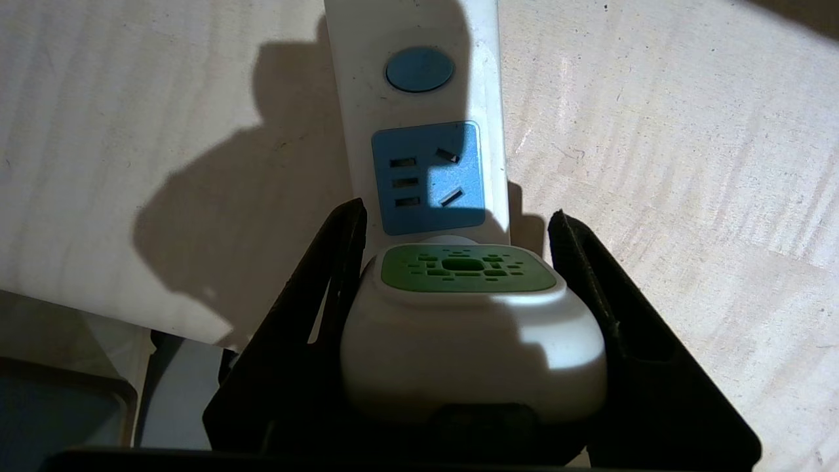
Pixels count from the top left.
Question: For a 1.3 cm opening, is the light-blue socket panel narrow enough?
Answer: No.

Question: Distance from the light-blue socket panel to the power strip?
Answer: Looks like 1.7 cm.

